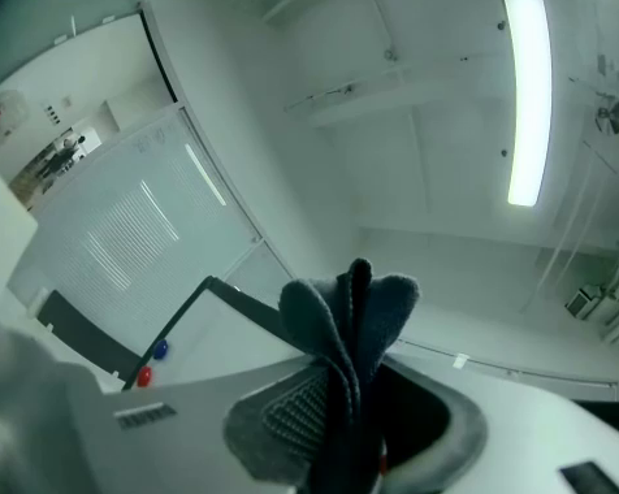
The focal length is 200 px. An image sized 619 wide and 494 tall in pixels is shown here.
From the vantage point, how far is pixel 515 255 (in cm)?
148.6

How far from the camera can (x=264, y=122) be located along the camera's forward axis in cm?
170.3

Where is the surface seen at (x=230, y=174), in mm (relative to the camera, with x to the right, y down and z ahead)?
(-654, -583, 1579)

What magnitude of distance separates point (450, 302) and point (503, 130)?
175.5 centimetres

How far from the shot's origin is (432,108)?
1308 millimetres

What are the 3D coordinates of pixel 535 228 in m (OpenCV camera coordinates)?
(2.304, -0.246, 1.212)

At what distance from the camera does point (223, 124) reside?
4.799 feet

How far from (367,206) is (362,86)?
1.46 meters

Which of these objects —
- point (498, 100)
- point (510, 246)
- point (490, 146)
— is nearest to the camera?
point (498, 100)

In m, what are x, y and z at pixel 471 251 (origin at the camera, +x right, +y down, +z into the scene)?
(1.921, 0.034, 1.851)

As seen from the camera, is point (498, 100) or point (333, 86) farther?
point (333, 86)

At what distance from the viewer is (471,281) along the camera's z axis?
166.9 centimetres

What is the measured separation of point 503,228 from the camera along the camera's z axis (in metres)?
1.49

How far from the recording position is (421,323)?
1707mm

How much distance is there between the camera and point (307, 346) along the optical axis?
9.4cm

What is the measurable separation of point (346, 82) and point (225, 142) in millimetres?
1251

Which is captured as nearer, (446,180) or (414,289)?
(414,289)

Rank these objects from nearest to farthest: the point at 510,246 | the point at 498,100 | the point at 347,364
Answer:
the point at 347,364, the point at 498,100, the point at 510,246

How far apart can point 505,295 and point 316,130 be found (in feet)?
9.15

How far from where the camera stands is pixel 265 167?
1.79 meters

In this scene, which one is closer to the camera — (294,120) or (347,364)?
(347,364)

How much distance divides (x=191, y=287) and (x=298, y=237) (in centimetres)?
113.1

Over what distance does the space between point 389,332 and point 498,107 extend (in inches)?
79.50
